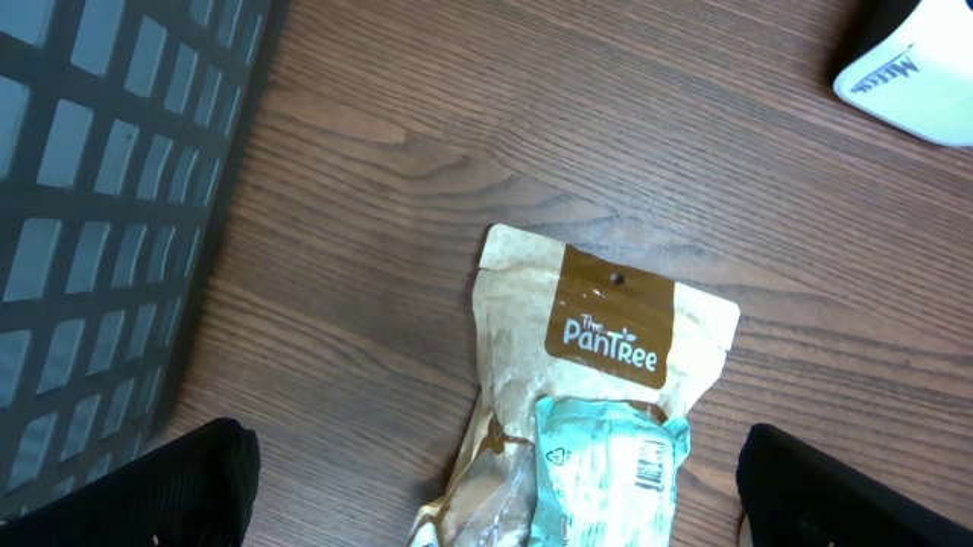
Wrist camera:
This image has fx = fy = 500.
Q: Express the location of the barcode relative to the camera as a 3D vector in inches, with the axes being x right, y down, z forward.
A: [3.1, 3.7, 9.3]
